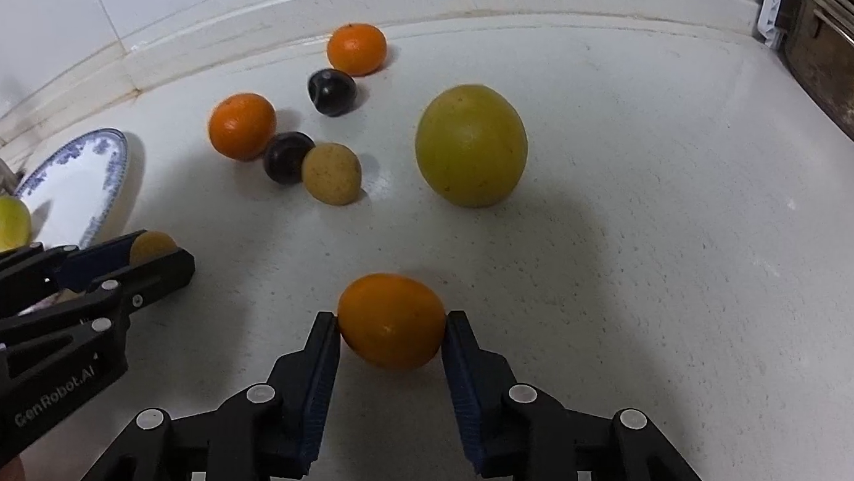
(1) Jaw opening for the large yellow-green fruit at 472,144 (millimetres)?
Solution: 45 mm.
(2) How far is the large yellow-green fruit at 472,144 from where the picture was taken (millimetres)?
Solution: 137 mm.
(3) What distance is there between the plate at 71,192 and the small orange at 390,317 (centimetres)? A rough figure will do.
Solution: 29 cm.
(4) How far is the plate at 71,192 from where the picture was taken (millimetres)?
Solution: 231 mm.
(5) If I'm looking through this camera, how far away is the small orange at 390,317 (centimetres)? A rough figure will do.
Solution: 11 cm.
